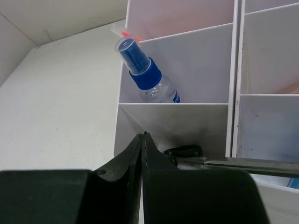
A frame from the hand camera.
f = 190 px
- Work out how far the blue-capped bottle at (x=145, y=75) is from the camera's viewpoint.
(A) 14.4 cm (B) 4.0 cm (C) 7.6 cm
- A
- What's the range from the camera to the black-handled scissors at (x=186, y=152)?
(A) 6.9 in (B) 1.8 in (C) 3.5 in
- A
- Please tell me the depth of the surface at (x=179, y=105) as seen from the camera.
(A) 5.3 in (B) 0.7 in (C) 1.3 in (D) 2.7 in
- A
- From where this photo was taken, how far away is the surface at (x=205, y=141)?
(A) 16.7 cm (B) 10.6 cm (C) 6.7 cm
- A
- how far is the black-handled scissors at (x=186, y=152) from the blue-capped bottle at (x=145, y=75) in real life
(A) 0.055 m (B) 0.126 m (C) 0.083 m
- C
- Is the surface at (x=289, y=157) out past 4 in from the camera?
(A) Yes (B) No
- A
